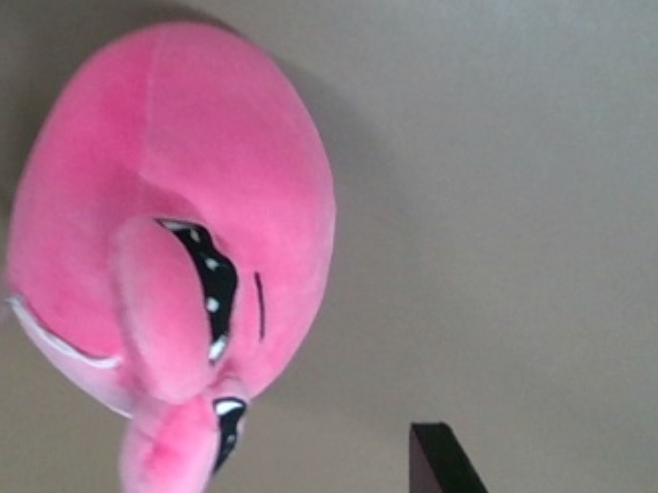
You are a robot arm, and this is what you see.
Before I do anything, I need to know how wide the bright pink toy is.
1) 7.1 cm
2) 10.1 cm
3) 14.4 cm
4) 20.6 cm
3
